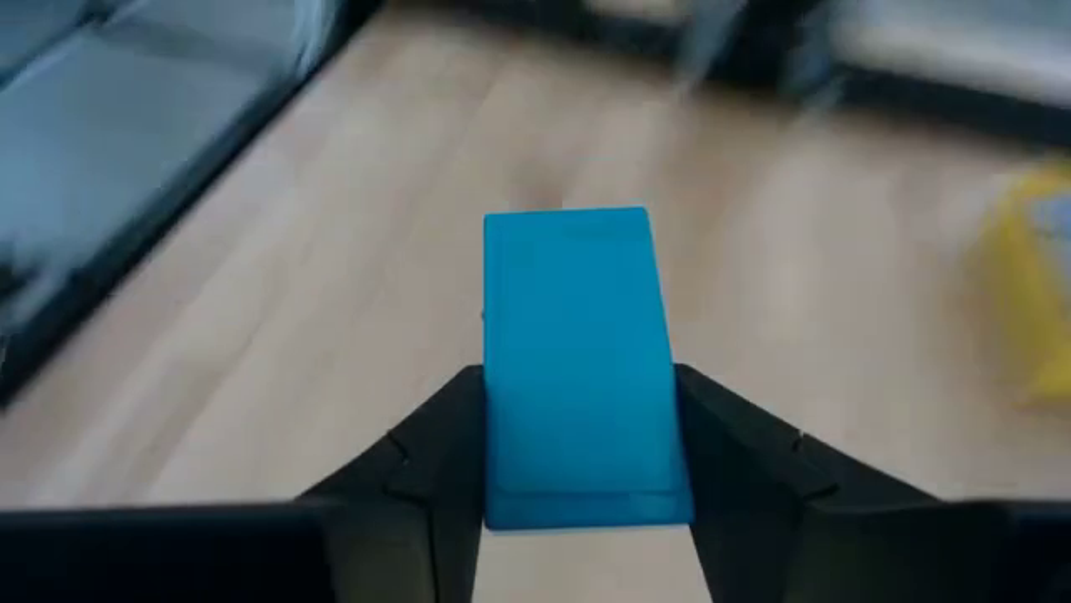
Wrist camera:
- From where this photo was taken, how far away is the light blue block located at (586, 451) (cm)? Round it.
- About 9 cm.
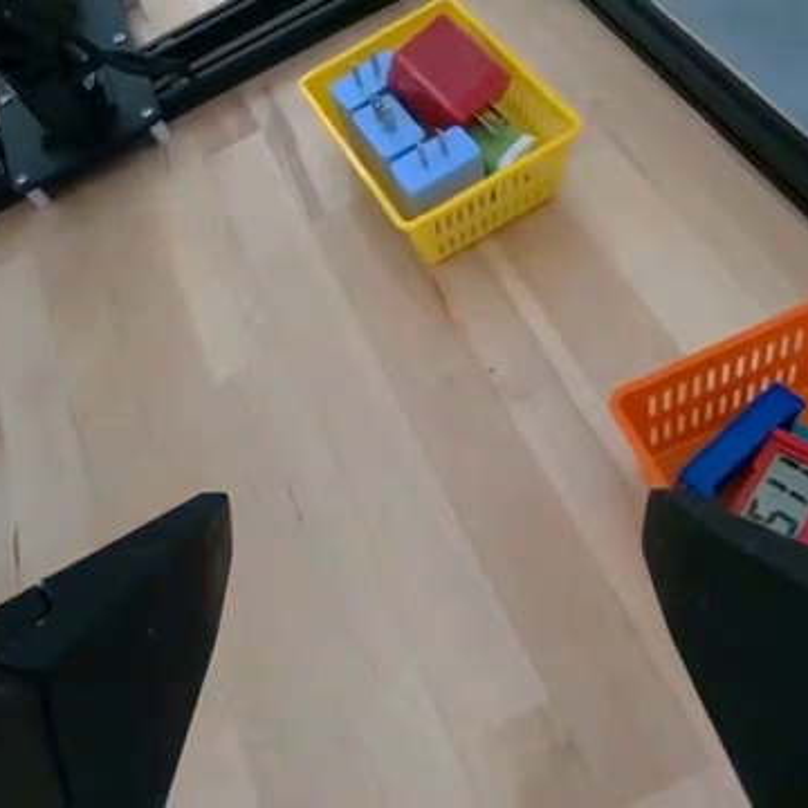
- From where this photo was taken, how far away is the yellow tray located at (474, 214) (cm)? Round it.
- About 41 cm.
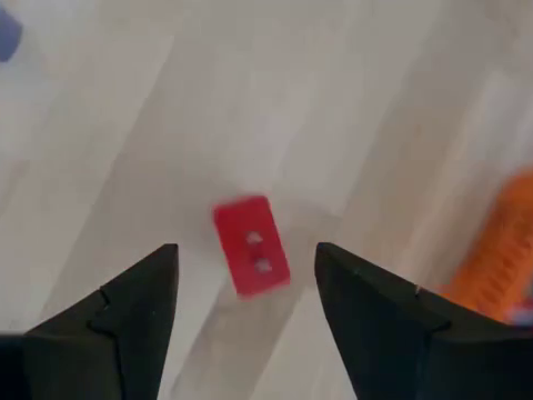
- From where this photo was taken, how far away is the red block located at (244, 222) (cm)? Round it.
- About 17 cm.
